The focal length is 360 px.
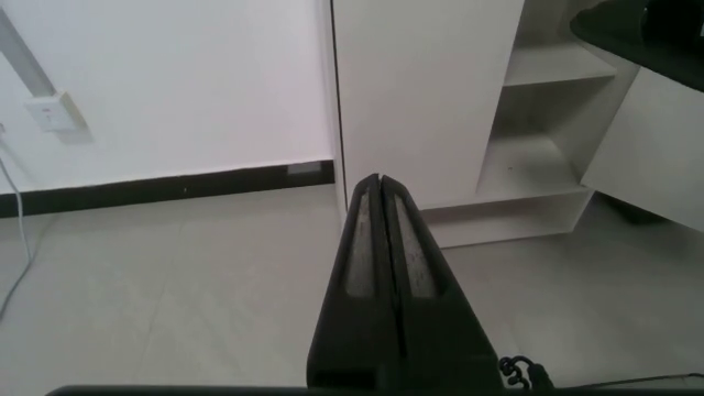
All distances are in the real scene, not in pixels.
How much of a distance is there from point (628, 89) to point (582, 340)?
47.2 cm

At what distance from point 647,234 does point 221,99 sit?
107.6 centimetres

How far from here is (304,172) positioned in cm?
96.8

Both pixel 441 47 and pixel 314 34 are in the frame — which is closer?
pixel 441 47

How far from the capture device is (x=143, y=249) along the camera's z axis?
860 mm

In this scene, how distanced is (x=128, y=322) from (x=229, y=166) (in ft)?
1.393

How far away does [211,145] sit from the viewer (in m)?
0.895

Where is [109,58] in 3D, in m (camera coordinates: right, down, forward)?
(-0.495, -0.300, 0.744)

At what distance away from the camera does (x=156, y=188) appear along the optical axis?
36.97 inches

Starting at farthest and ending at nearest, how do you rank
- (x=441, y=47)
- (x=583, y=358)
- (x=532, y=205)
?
(x=532, y=205) → (x=583, y=358) → (x=441, y=47)

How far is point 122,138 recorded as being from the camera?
854 mm

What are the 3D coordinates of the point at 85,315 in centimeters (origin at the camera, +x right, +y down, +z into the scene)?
(-54.5, 23.7, 74.3)

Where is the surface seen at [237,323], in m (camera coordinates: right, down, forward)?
(-0.220, 0.246, 0.720)

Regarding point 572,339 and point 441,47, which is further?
point 572,339

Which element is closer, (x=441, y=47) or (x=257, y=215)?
(x=441, y=47)

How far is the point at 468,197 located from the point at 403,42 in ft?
1.175

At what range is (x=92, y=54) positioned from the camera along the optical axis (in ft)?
2.411

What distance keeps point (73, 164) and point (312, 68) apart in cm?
64.0

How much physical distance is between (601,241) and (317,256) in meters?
0.687

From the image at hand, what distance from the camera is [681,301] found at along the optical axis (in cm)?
73.9

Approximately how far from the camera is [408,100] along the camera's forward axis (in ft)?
1.870

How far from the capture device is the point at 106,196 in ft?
3.063

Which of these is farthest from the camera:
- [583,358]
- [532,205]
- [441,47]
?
[532,205]
